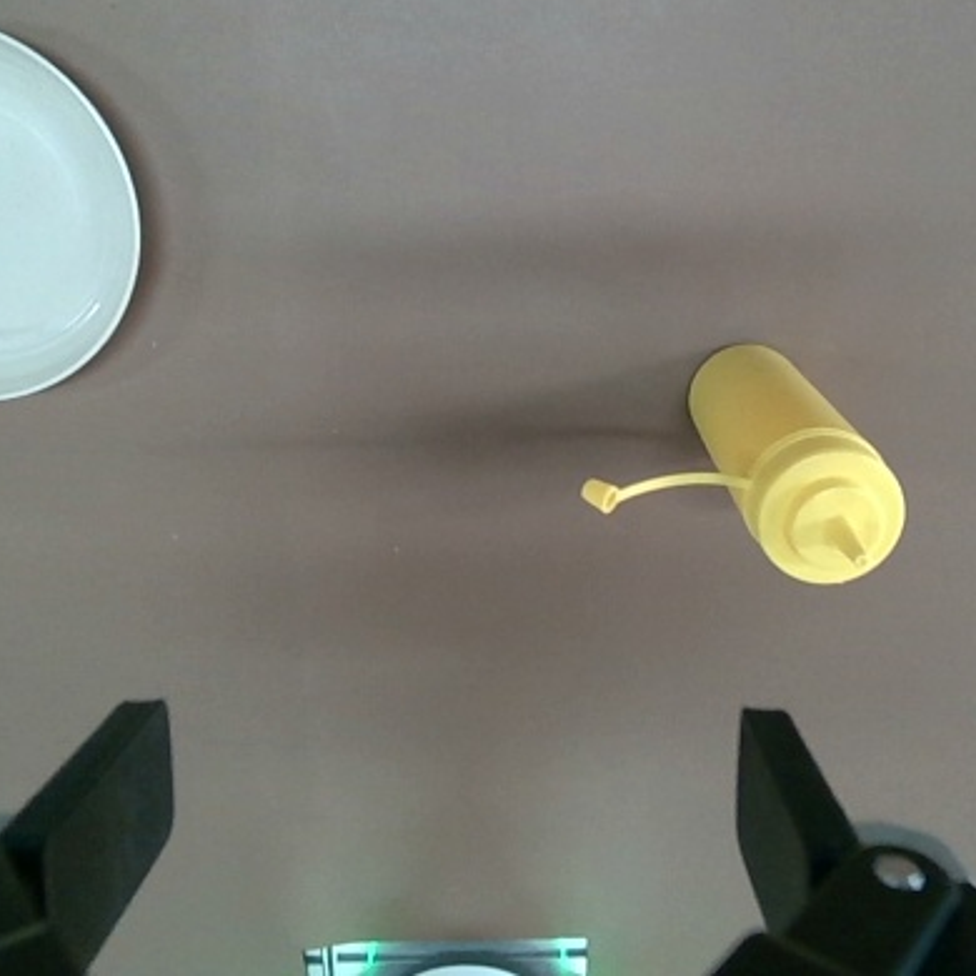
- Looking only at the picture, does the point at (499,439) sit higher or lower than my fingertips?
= higher
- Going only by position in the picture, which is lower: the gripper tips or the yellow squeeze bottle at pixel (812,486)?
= the gripper tips
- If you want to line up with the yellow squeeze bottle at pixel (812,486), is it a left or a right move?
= right
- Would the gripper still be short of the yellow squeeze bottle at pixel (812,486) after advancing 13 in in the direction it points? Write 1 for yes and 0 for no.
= 0
